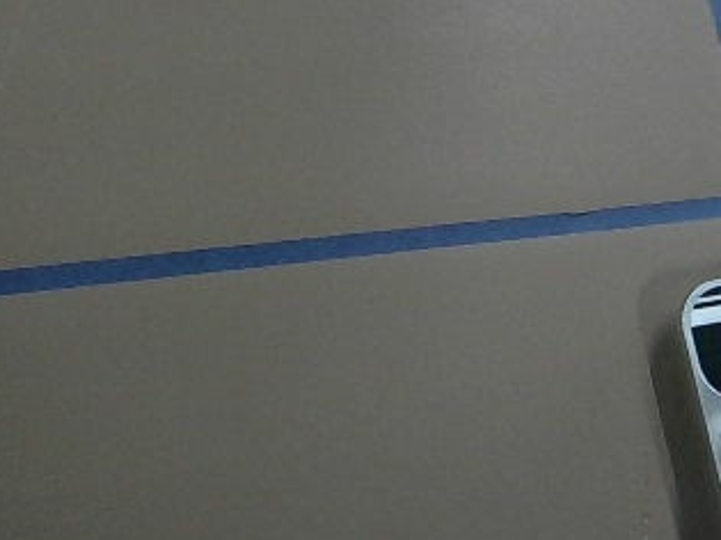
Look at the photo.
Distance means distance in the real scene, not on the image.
**Question:** Next, the distance between point (255, 81) and point (133, 310).
**Answer:** Approximately 11.0 centimetres

**Question:** Looking at this photo, what's the depth of point (358, 417)?
**Answer:** Approximately 44.0 centimetres

**Question:** Could you estimate how far point (133, 310) is from the camera?
**Answer:** Approximately 43.3 centimetres

**Question:** depth of point (69, 401)
**Answer:** Approximately 42.3 centimetres

